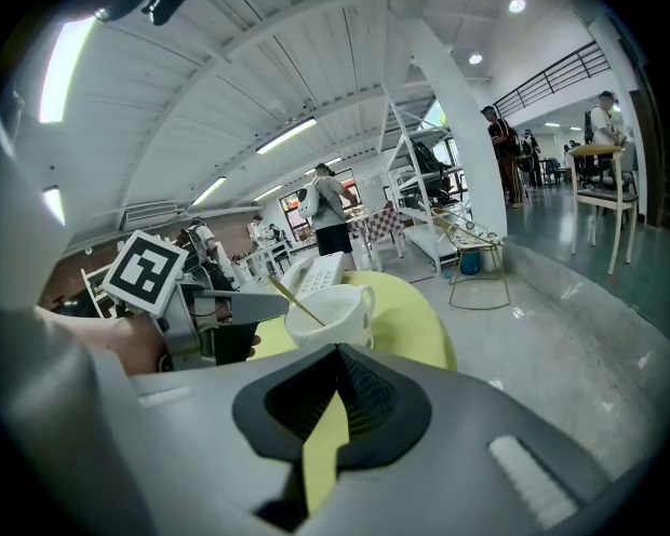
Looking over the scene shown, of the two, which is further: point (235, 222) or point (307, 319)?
point (235, 222)

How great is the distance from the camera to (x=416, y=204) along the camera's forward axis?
1941mm

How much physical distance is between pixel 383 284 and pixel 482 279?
56.79 inches

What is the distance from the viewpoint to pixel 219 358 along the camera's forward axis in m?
0.141

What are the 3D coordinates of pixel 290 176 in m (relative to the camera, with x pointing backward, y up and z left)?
(-4.016, 2.493, 1.237)

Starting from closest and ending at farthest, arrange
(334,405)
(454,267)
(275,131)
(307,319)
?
(334,405)
(307,319)
(454,267)
(275,131)

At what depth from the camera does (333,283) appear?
1.254ft

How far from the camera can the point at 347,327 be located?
156 mm

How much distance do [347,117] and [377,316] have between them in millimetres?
3981

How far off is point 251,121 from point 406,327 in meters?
3.211

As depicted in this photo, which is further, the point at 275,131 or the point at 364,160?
the point at 364,160

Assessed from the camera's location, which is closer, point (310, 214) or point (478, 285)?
point (478, 285)

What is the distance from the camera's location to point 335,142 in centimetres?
369.6

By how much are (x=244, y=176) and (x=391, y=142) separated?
3.651 meters

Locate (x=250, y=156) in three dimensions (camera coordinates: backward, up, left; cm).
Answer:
(-262.2, 219.8, 168.9)

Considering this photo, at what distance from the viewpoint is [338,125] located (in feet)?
9.530

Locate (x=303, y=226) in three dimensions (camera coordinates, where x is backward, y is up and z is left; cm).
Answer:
(-421.1, 110.7, 85.2)

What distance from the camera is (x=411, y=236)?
242.8 cm

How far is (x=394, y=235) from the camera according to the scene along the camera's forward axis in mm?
2102

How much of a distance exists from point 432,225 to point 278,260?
3.105 metres

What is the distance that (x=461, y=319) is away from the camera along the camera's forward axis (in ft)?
3.029

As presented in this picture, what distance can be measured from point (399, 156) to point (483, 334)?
6.965 ft

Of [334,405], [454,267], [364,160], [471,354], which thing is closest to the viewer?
[334,405]
